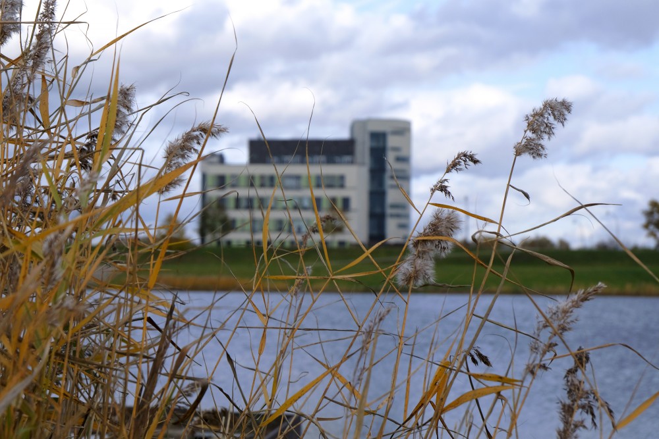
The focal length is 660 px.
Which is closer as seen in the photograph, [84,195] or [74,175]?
[84,195]

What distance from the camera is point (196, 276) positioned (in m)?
2.02

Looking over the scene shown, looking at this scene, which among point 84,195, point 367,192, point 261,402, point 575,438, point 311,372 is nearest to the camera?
point 84,195

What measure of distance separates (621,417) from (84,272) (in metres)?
0.88

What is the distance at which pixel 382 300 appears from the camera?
3.77 ft

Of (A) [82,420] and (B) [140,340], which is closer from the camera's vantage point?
(A) [82,420]

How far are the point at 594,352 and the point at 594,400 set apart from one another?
12.5 meters

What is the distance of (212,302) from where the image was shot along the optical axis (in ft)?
3.66

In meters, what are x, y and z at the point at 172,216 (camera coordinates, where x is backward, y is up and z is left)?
(-1.17, 0.01, 0.28)

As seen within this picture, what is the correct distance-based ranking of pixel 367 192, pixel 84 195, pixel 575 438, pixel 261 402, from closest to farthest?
pixel 84 195 → pixel 575 438 → pixel 261 402 → pixel 367 192

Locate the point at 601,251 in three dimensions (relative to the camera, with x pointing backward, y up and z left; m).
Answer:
(-41.19, -1.98, -17.10)

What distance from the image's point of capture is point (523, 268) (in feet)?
117

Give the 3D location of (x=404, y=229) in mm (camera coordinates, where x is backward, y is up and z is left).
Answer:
(-55969, -843, -6378)

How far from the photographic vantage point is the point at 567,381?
1032 millimetres

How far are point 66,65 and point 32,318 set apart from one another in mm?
757

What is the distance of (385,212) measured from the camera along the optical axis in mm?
54031

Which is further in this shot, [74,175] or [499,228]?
[74,175]

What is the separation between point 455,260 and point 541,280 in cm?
837

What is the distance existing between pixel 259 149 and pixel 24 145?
47031mm

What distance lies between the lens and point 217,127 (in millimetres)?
1249

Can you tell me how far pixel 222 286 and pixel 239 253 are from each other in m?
29.0

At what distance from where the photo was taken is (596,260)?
38.0m

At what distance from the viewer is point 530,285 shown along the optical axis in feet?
80.9
